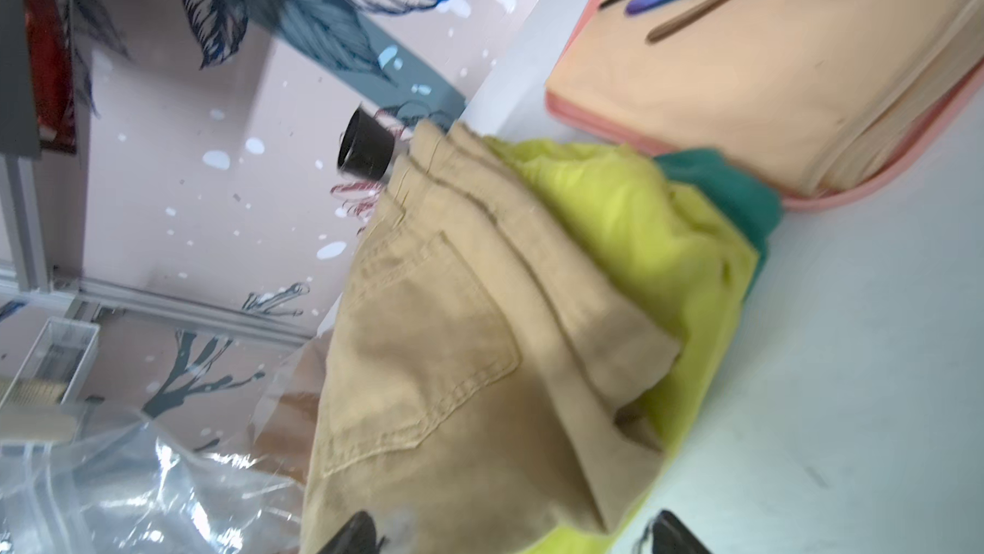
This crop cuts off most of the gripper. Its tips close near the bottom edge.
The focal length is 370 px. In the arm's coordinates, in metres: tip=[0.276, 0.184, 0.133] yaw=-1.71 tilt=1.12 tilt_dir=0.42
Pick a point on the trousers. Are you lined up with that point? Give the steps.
Trousers: pixel (465, 364)
Where the gripper would land if lowered straight down: (707, 513)
Gap right in the image ~ -0.057 m
Gap up in the image ~ 0.059 m
Image right, in the arm's axes = (cos(yaw), sin(yaw)) = (cos(-1.71), sin(-1.71)) = (-0.139, -0.990)
Image up, in the arm's axes = (-sin(yaw), cos(yaw)) = (0.990, -0.139)
Move = gap right * image right + gap up * image up = -0.057 * (-0.139, -0.990) + 0.059 * (0.990, -0.139) = (0.066, 0.048) m
New position = tip + move = (0.276, 0.184) + (0.066, 0.048) = (0.342, 0.232) m
Length of the move = sqrt(0.066**2 + 0.048**2) = 0.082 m
Lined up (within 0.02 m)? 0.082 >= 0.02, so no
